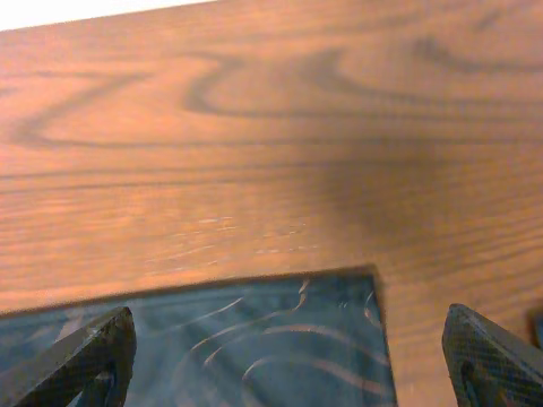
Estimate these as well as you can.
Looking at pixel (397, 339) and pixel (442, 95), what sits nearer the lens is pixel (397, 339).
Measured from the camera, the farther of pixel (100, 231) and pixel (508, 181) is pixel (100, 231).
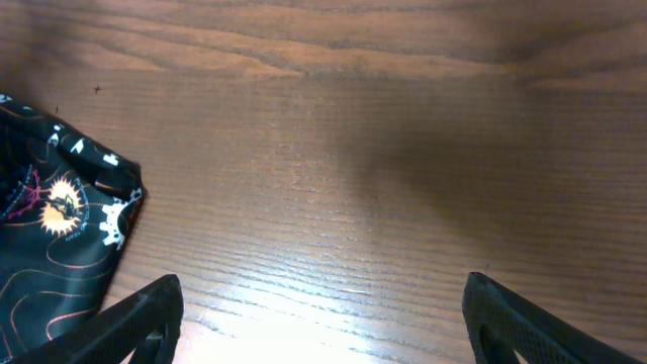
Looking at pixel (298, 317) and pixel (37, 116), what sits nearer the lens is pixel (298, 317).
